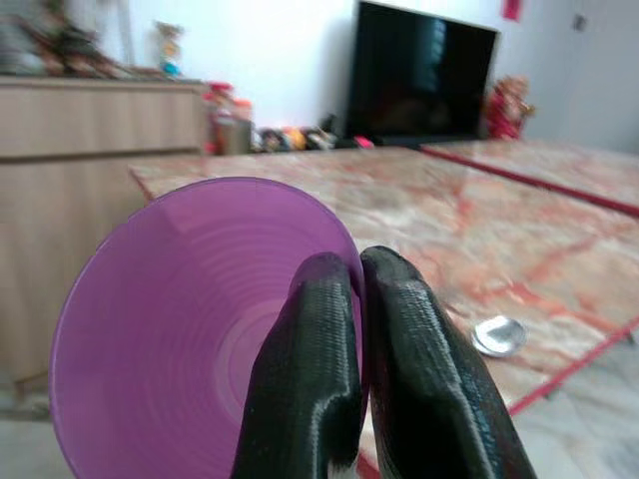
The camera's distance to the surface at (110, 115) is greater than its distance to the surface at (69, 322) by 822 millimeters.
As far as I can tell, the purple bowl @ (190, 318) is 140 millimeters from the camera.
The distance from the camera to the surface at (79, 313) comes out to 110 millimeters.
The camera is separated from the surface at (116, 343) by 121 millimeters.
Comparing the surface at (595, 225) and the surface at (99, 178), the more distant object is the surface at (99, 178).
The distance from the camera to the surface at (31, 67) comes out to 892 millimeters.
